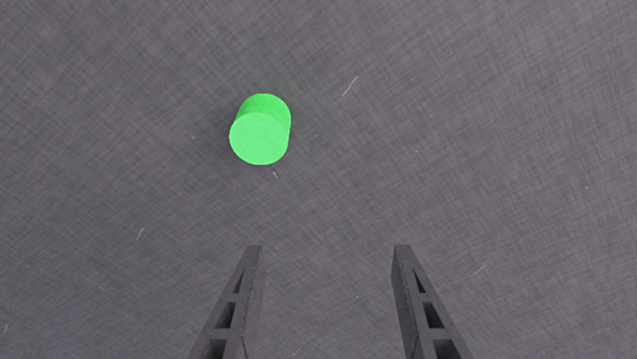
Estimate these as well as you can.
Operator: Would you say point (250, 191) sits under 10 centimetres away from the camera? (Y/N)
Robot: N.
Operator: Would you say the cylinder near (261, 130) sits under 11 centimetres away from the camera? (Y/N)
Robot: N.
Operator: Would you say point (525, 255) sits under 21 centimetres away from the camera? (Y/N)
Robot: N.
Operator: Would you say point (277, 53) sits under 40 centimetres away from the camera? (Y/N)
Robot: Y.
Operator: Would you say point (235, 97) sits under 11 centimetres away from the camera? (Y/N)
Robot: N.
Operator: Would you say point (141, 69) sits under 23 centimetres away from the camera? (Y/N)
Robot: Y.
